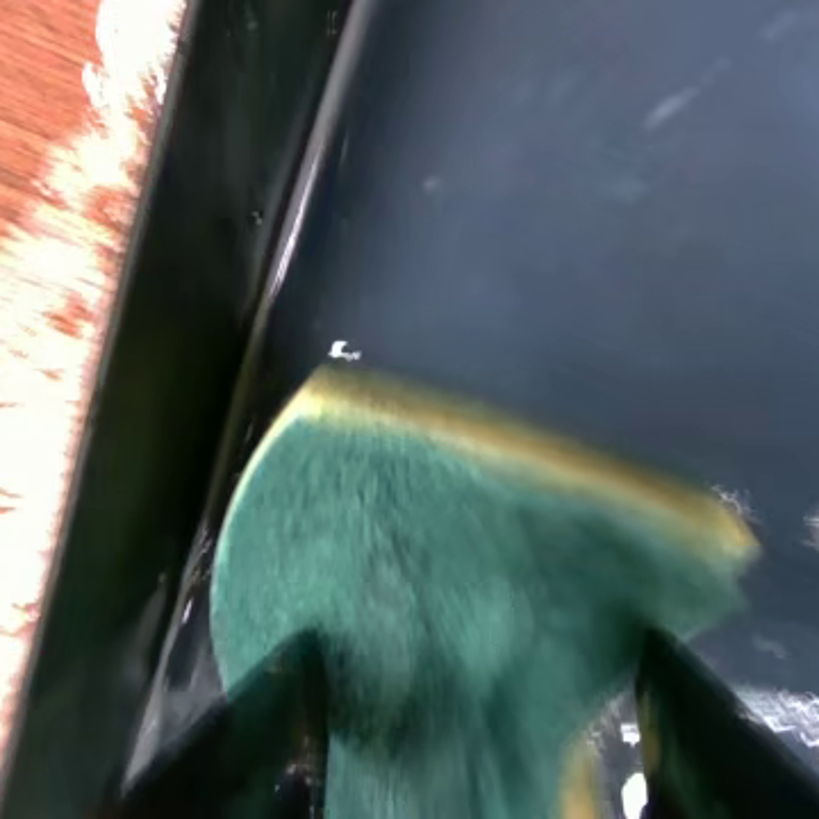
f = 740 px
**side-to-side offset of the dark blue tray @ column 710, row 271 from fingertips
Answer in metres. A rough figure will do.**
Approximately 0.04 m right.

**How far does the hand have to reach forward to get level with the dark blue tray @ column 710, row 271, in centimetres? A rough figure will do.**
4 cm forward.

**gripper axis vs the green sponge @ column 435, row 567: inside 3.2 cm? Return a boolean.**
true

